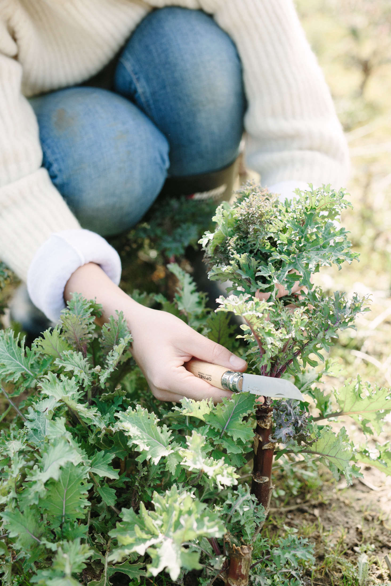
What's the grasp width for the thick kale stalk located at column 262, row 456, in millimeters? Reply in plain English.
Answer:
About 22 mm across.
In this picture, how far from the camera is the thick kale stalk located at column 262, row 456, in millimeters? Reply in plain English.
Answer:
746 mm from the camera.
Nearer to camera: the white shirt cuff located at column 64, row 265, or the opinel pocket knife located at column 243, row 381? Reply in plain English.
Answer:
It's the opinel pocket knife.
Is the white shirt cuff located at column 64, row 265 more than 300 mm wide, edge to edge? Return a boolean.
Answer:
false
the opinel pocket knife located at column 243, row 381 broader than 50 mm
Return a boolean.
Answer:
false
